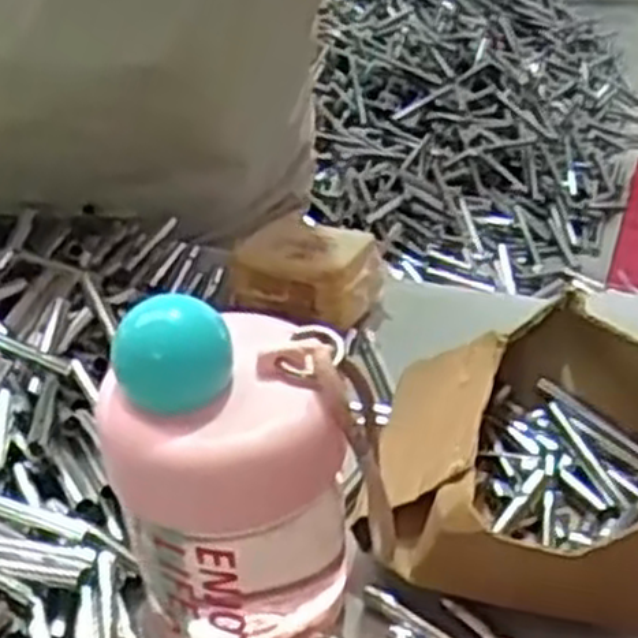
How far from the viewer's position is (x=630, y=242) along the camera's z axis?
45.61 inches

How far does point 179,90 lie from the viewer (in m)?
0.590

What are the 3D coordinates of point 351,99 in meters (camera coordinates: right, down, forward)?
(0.034, -0.226, 1.089)

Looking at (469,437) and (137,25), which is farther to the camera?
(137,25)

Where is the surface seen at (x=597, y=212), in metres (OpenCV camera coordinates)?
(0.307, -0.117, 1.162)

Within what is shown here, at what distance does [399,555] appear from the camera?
0.455m

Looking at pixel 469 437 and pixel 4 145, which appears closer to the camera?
pixel 469 437

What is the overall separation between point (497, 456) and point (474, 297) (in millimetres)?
172

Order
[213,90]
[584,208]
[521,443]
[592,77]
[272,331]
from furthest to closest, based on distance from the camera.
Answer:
[592,77]
[584,208]
[213,90]
[521,443]
[272,331]

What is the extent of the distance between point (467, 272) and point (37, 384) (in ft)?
1.800

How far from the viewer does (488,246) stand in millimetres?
1058

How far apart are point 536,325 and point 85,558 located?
25.2 centimetres

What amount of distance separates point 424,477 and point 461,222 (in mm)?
634

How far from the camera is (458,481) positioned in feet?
1.430

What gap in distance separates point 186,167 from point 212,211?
4.34 inches

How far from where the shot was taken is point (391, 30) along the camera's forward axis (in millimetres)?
1168

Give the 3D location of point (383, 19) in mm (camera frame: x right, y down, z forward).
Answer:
(72, -333, 1181)

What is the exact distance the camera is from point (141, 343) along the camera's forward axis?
37.8cm

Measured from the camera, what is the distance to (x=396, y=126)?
3.614 feet

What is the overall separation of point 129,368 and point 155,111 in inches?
10.52

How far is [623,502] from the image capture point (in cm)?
50.0

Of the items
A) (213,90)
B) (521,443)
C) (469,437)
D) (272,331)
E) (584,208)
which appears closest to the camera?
(272,331)

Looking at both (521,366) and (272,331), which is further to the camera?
(521,366)
